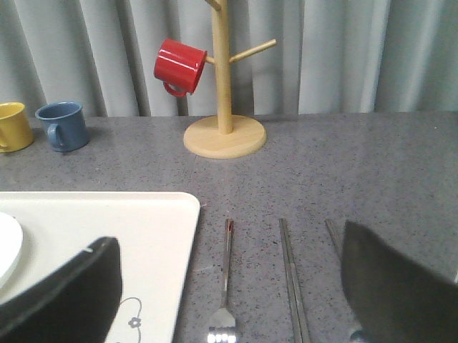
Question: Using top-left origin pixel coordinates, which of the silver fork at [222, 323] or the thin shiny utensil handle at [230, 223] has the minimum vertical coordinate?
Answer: the thin shiny utensil handle

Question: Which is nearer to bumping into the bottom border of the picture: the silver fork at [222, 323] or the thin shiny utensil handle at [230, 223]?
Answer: the silver fork

